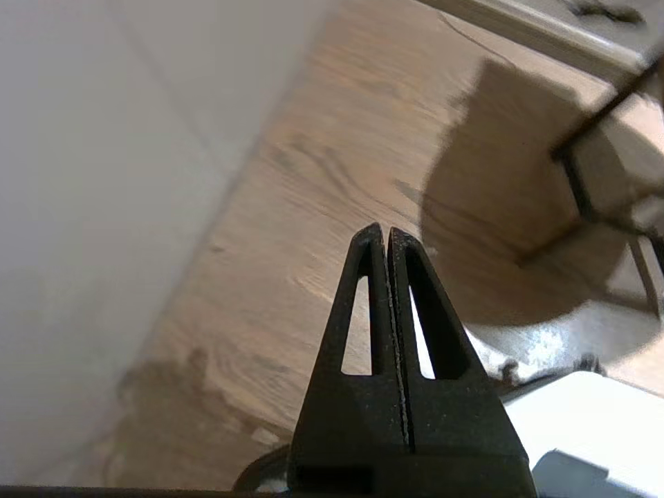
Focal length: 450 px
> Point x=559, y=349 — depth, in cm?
About 86.3 centimetres.
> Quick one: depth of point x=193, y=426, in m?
About 0.832 metres.
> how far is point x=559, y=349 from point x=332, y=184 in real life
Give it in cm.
About 56.2 centimetres.
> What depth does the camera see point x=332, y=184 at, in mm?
About 953 millimetres.
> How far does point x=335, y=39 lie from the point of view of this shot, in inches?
About 41.1 inches.
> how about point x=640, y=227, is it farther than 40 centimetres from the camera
Yep.
